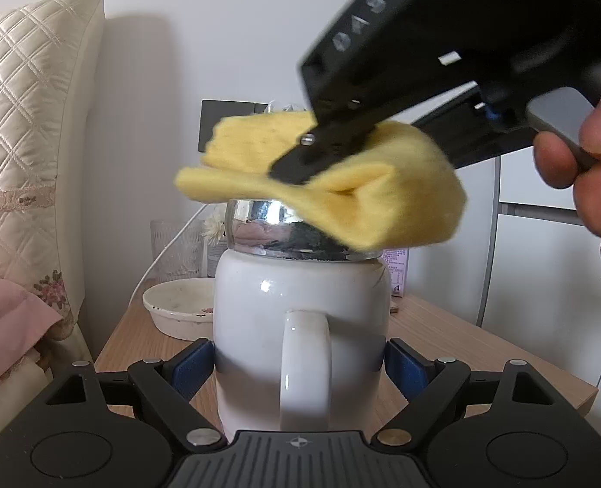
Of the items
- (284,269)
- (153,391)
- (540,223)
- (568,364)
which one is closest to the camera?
(153,391)

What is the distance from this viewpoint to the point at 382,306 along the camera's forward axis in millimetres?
118

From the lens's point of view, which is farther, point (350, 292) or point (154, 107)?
point (154, 107)

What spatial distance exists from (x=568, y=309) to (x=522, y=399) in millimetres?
706

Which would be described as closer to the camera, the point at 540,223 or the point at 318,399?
the point at 318,399

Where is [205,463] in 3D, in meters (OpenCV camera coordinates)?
(-0.018, 0.041, 0.049)

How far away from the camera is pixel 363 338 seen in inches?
4.39

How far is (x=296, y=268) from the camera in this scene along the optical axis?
0.347ft

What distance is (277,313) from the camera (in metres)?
0.106

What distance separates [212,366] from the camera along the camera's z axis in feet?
0.405

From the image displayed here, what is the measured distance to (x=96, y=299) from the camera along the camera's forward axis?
67.2cm

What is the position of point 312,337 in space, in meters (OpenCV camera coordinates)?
(0.003, 0.026, 0.089)

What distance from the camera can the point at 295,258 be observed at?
4.32 inches

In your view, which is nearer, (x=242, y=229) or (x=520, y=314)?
(x=242, y=229)

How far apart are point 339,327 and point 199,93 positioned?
2.323 ft

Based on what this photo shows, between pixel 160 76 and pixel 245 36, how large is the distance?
0.723 feet

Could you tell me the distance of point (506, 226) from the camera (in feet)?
2.325

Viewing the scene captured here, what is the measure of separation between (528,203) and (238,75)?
29.45 inches

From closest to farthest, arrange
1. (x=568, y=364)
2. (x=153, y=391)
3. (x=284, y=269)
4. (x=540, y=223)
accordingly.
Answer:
1. (x=153, y=391)
2. (x=284, y=269)
3. (x=568, y=364)
4. (x=540, y=223)

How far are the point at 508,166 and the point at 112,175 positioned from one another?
3.148 feet

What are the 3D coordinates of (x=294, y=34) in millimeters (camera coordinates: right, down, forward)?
(-16, -517, 678)

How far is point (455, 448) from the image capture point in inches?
1.98

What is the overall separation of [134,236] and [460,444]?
2.445 feet
